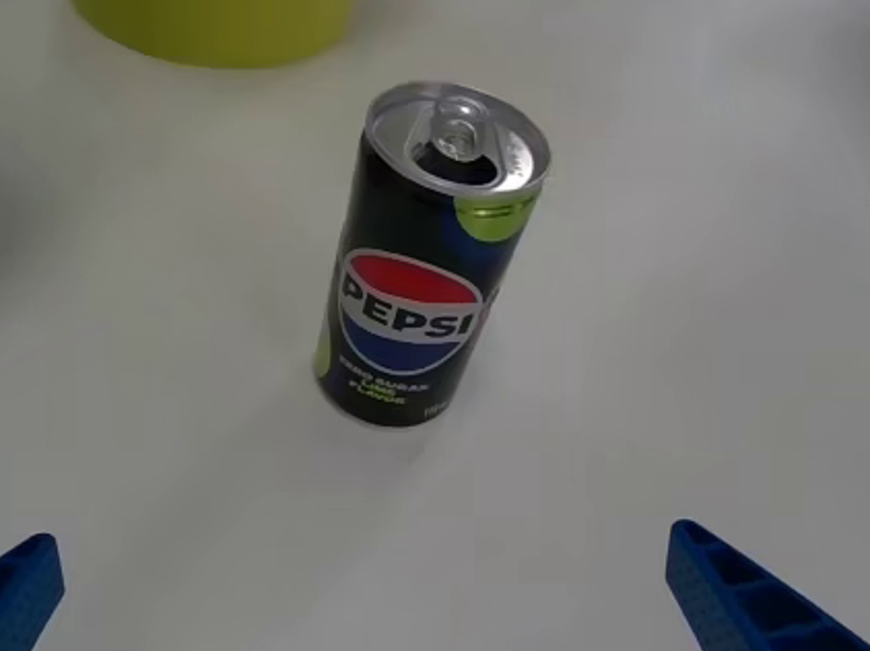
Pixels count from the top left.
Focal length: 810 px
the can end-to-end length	112 mm
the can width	49 mm
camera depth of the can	219 mm
